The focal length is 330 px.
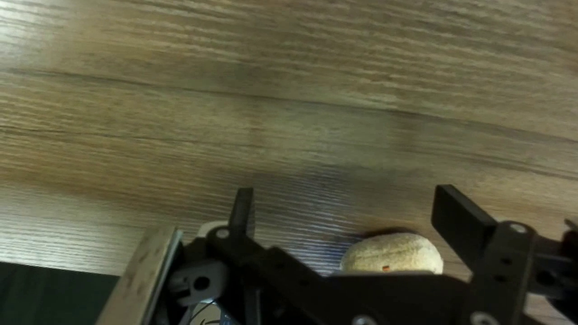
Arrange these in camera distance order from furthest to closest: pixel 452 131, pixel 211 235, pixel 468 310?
pixel 452 131 → pixel 211 235 → pixel 468 310

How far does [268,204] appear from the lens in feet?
0.640

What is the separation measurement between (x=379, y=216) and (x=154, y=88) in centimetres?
14.1

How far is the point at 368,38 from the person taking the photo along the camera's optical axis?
0.139 meters

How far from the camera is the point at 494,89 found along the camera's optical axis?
15.1cm

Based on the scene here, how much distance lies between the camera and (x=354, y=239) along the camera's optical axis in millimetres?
210

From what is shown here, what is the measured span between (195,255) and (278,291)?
0.138 ft

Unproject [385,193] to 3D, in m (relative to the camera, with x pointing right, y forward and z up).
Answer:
(0.054, 0.187, -0.017)

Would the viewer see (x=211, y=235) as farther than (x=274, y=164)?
No

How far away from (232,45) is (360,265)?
0.140 m

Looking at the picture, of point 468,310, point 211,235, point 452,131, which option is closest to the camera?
point 468,310

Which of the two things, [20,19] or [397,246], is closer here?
[20,19]

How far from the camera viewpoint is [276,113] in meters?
0.161

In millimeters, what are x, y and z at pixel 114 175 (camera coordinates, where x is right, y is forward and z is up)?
(-98, 186, -7)

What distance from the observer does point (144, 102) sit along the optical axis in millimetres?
160

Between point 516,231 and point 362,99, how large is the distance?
0.263ft

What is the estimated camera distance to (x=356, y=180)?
0.599 ft

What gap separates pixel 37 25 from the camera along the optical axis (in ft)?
0.462

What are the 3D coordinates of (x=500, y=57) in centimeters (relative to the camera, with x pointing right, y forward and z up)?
(9.1, 14.3, 4.6)

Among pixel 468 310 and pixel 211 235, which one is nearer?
pixel 468 310

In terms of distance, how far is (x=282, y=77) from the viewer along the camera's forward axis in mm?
151

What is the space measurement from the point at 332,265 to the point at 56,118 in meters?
0.183

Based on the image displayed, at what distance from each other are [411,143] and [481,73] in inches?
1.70
